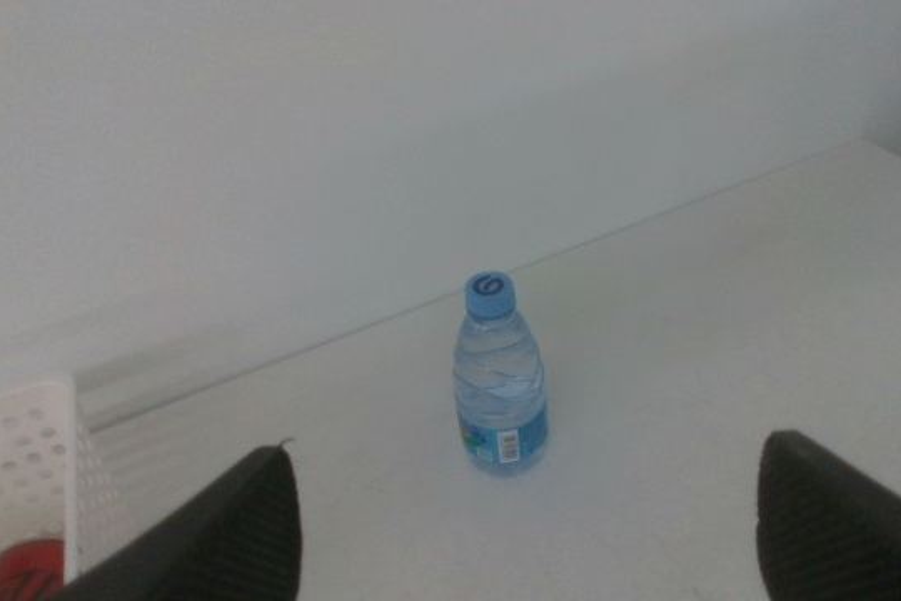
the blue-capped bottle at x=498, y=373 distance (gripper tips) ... 37.3 cm
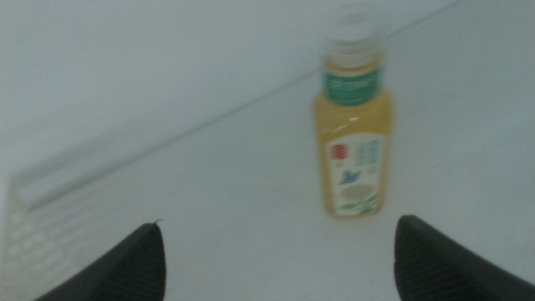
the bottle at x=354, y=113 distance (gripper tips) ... 17.4 cm
